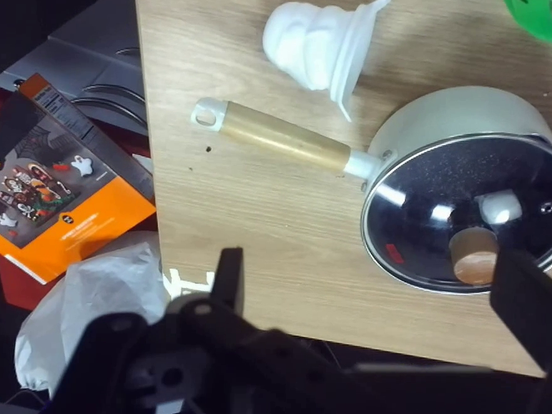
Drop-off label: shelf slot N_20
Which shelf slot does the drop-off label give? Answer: The label gives shelf slot N_20.
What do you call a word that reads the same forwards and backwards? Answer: A palindrome
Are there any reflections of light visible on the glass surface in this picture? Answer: Yes, bright patches of light are reflected on the dark glass.
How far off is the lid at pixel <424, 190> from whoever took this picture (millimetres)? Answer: About 346 mm
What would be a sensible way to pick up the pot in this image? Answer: Grip it firmly by its long handle and keep it level so that the lid doesn't slide off.
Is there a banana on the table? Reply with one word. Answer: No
